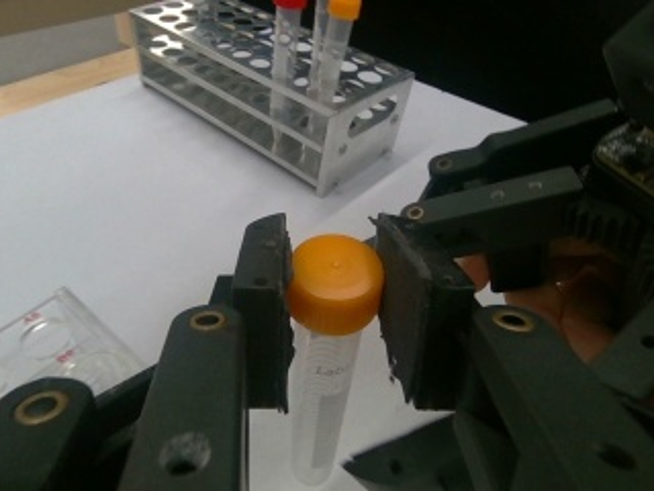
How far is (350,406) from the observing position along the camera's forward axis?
22.9 centimetres

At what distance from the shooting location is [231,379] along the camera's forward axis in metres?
0.06

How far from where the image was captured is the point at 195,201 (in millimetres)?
323

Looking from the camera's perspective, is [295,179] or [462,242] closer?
[462,242]

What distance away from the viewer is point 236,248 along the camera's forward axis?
296 millimetres

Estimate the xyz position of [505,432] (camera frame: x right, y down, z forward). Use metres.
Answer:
(0.029, 0.031, 0.076)

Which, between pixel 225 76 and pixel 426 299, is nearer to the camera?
pixel 426 299

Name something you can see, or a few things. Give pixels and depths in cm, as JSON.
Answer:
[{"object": "orange cap", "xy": [338, 283], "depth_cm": 10.1}]

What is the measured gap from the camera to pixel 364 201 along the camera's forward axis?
0.35 m

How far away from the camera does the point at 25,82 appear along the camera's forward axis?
45.1 cm

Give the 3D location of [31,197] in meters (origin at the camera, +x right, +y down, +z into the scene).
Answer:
(-0.214, -0.035, 0.302)

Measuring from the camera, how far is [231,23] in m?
0.39

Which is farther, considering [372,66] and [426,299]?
[372,66]

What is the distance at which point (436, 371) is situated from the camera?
0.277 ft

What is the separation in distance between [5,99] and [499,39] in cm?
83.9

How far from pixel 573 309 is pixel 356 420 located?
0.384 feet

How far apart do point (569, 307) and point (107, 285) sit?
23.8cm

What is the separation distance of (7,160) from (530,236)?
37.1 centimetres
